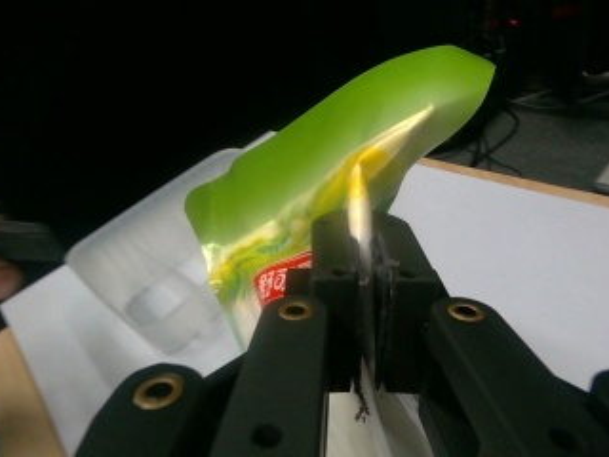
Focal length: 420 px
Please determine whether the spot at pixel (326,120) is closer to the camera than the spot at pixel (8,138). (Y/N)
Y
Which is closer: the spot at pixel (149,391), the spot at pixel (227,246)? Use a full sentence.
For the spot at pixel (149,391) versus the spot at pixel (227,246), closer to the camera is the spot at pixel (149,391).
distance from camera to the spot at pixel (313,326), in centimeters? Use a full sentence.
The spot at pixel (313,326) lies at roughly 6.8 cm from the camera.
For this photo, is the spot at pixel (413,42) or the spot at pixel (358,174) closer to the camera? Use a full sentence.
Of the spot at pixel (413,42) and the spot at pixel (358,174), the one in front from the camera's view is the spot at pixel (358,174).
The spot at pixel (227,246) from the spot at pixel (313,326), distance, in centimeters? Use a full sentence.
A string stretched from the spot at pixel (227,246) to the spot at pixel (313,326) would measure 9.4 cm.
